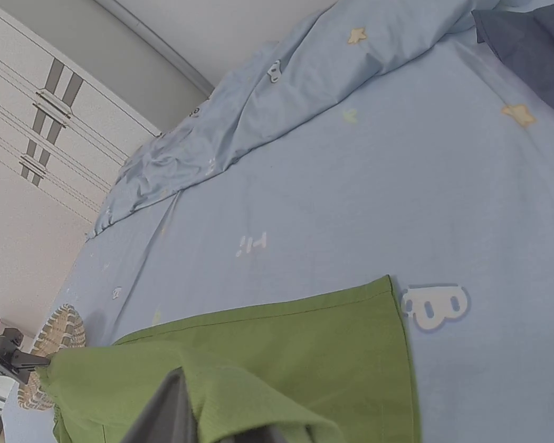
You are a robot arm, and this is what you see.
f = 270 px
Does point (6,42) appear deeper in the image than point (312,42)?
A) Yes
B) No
A
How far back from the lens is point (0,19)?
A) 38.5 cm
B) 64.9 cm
B
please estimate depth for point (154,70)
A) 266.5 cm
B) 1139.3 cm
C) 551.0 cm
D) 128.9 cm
D
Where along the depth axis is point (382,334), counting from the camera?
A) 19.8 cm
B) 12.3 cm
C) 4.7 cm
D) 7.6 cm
A
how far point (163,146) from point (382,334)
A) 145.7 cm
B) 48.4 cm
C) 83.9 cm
C
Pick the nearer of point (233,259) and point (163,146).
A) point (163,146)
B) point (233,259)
B
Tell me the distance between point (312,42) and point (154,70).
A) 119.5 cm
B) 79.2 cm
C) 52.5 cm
A
